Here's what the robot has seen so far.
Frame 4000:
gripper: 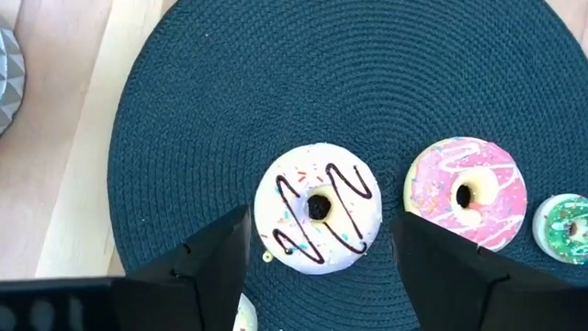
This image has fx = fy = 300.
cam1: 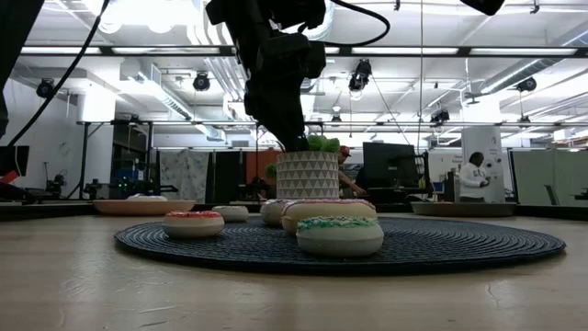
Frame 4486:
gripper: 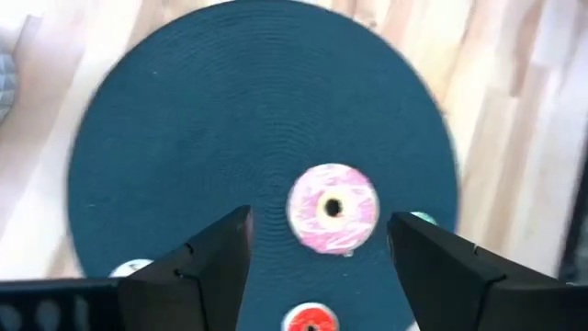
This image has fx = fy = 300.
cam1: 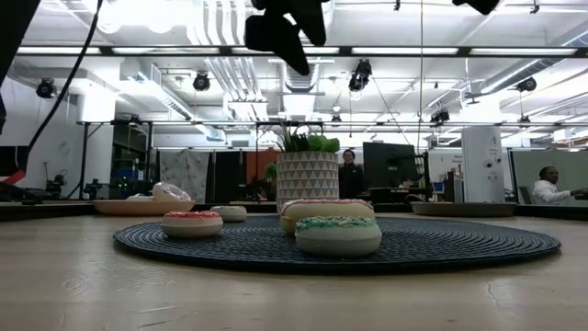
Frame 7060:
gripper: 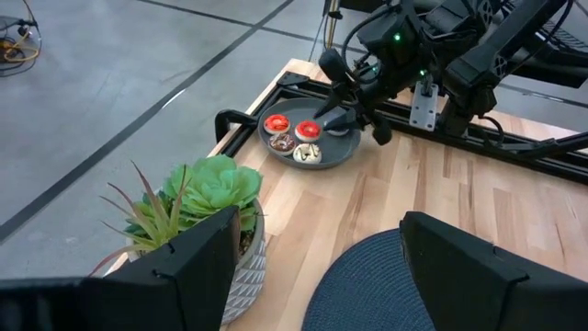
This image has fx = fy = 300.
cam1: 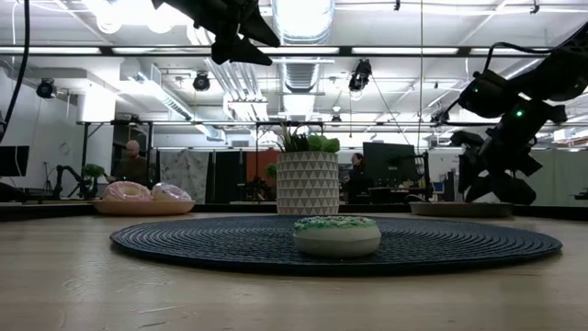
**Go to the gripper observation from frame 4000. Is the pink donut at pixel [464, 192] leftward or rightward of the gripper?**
Right for the pink donut at pixel [464, 192].

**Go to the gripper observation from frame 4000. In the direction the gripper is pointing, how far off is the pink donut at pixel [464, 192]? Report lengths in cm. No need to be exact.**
Approximately 9 centimetres.

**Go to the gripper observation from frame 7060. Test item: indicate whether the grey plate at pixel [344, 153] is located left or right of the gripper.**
right

